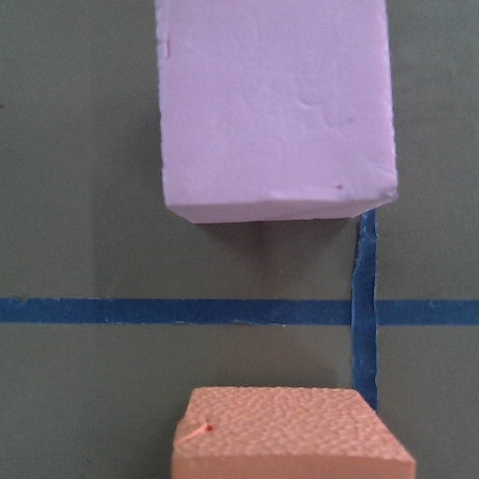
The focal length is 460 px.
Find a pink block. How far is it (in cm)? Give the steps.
Location: (276, 107)
Edge pixels: (161, 112), (391, 103)
Apparent size = sqrt((391 - 161)^2 + (112 - 103)^2) = 230 px
Real size ≈ 6.2 cm
Depth = focal length * real size / apparent size = 460 * 6.2 / 230 = 12.4 cm
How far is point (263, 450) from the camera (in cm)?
11.5
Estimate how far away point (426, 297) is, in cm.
18.0
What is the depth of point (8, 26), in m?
0.186
